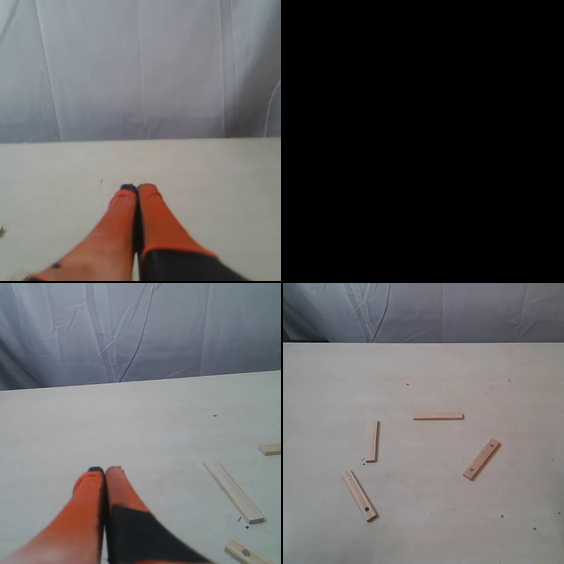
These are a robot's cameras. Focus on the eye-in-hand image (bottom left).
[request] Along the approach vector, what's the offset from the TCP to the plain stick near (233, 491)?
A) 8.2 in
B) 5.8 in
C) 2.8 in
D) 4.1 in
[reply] A
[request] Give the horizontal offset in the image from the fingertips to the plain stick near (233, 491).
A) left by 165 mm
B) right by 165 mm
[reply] B
